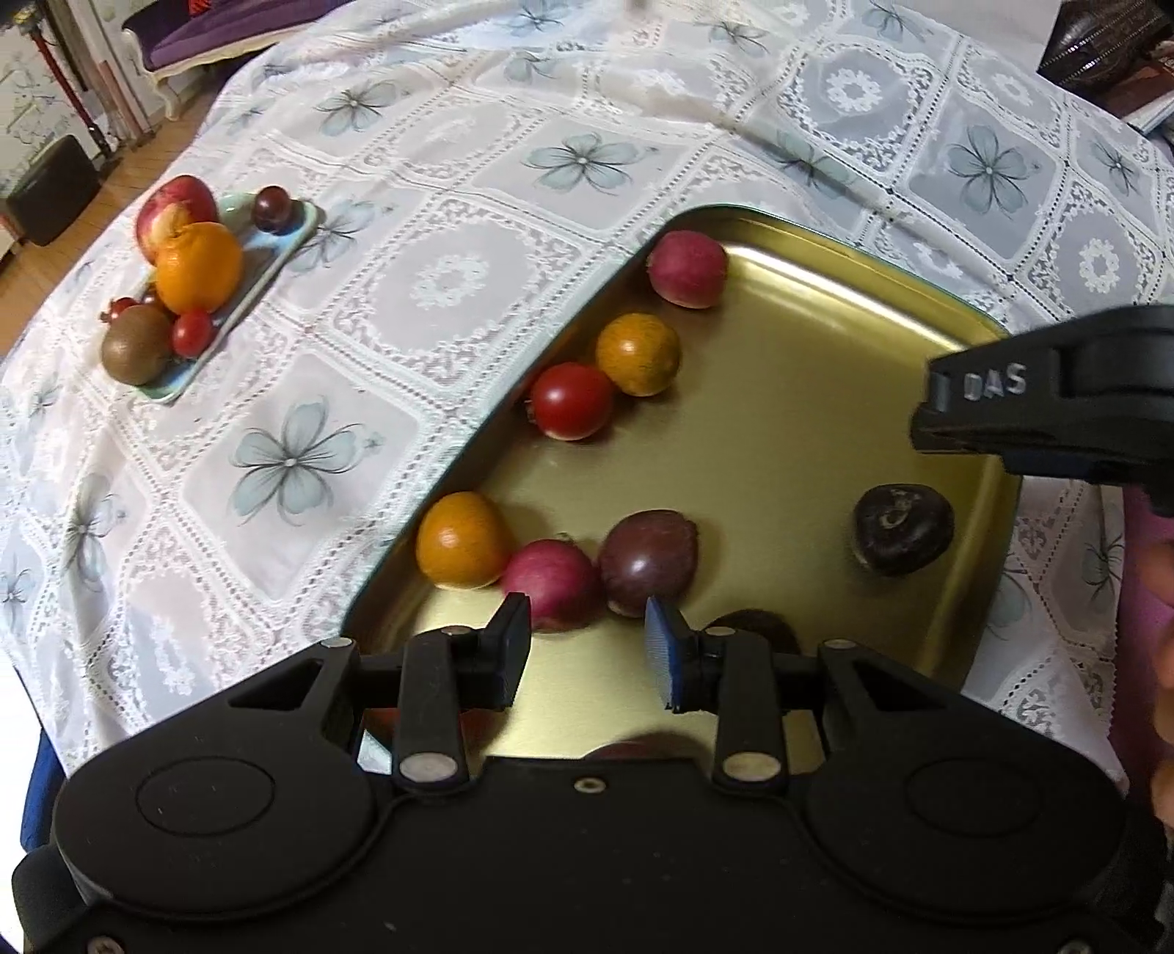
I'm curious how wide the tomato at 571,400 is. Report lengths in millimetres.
That'd be about 37 mm.

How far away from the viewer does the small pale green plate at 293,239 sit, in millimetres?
Looks like 335 mm.

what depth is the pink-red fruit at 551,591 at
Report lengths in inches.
7.4 in or so.

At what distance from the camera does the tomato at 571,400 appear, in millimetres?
227 mm, roughly.

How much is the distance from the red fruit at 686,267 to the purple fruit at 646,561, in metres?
About 0.148 m apart.

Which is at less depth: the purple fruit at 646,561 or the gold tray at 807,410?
The purple fruit, I think.

